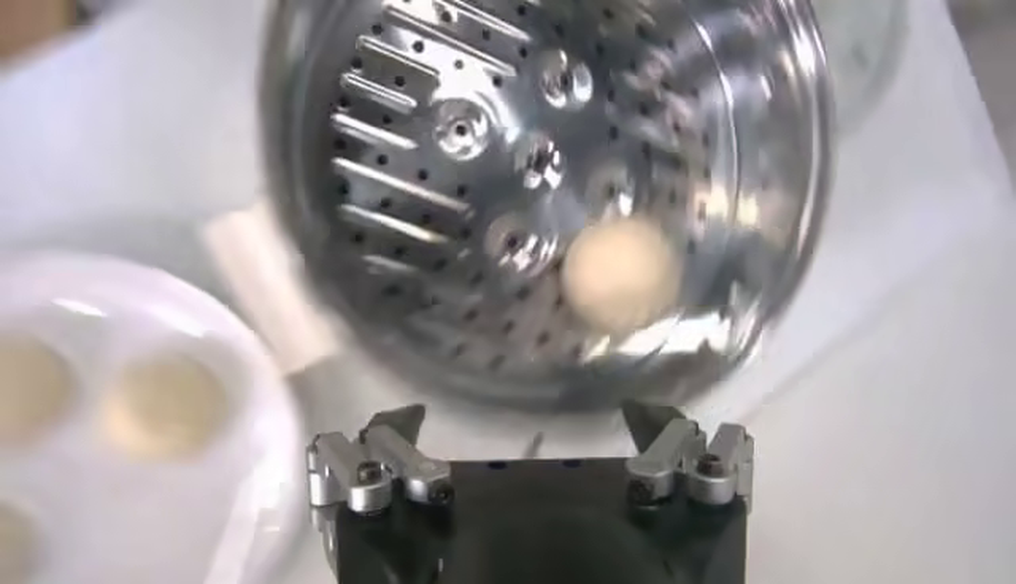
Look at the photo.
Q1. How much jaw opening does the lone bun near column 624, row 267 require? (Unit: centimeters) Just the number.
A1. 7.2

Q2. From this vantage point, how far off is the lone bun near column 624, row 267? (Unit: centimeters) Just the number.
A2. 31.0

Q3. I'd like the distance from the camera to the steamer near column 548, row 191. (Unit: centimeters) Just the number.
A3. 33.3

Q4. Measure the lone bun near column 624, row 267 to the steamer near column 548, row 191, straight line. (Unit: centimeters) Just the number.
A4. 7.0

